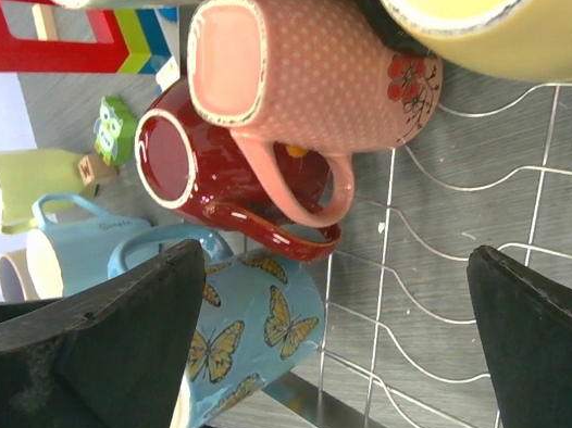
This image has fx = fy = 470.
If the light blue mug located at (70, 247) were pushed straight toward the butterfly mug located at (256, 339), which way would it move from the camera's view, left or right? right
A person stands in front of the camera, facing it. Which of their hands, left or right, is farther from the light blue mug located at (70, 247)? left
